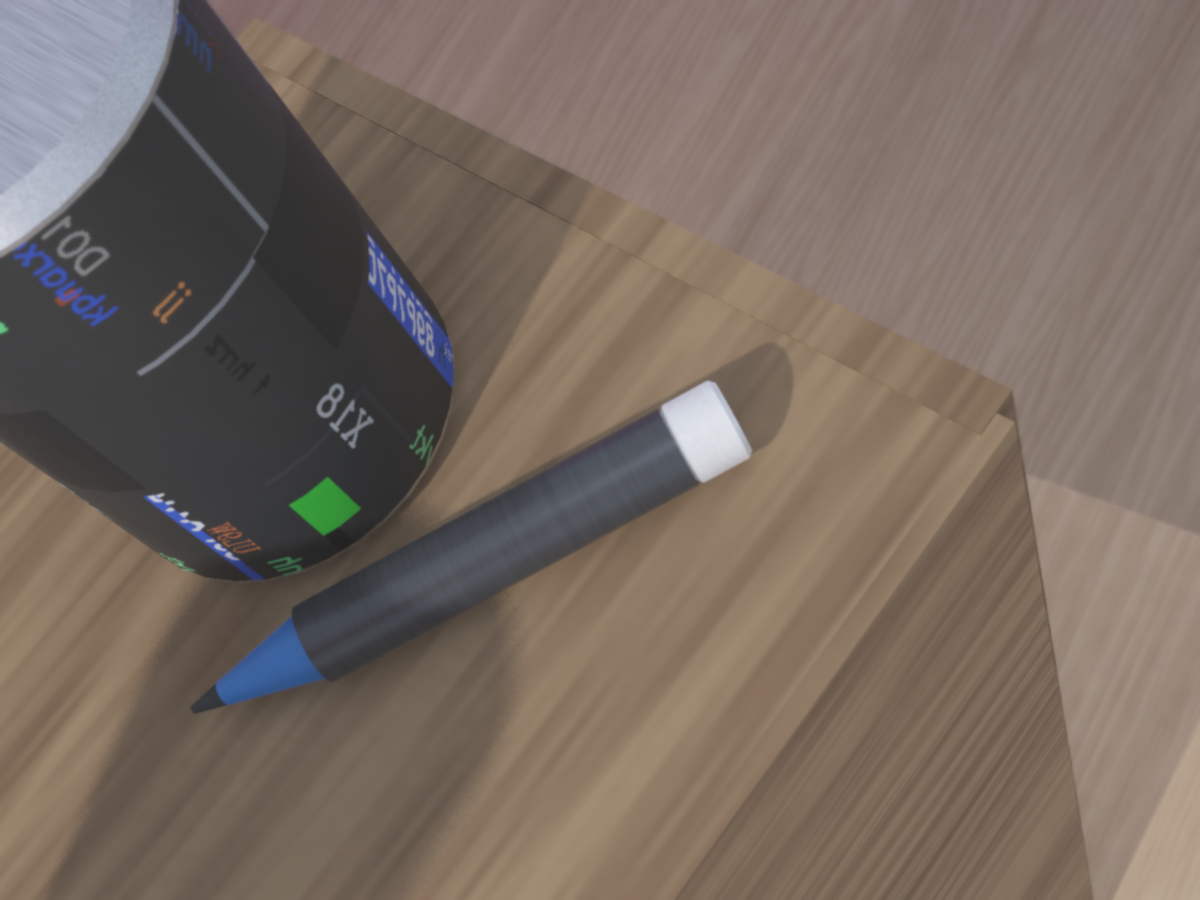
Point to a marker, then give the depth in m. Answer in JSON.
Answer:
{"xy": [493, 547], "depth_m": 0.266}

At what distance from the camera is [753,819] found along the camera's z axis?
0.835 feet

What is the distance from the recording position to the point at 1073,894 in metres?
0.57

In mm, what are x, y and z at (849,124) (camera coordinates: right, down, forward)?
(308, -402, 1895)

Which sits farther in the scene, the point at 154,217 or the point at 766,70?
the point at 766,70

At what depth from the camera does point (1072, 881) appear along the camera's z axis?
549 millimetres

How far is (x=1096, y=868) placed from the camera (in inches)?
26.78

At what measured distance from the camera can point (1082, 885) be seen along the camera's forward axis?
57.3cm

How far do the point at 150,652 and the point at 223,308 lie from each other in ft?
0.31

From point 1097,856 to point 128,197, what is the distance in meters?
0.59

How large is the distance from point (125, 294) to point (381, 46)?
2089 millimetres

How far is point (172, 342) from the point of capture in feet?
0.75

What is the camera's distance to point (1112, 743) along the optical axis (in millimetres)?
702

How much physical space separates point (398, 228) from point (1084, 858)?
1.192 ft

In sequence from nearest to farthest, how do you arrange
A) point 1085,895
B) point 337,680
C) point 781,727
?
point 781,727
point 337,680
point 1085,895

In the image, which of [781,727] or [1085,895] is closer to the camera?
[781,727]

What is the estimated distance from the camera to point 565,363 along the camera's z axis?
296mm

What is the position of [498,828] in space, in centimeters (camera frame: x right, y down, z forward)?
(-1.7, 6.4, 25.8)
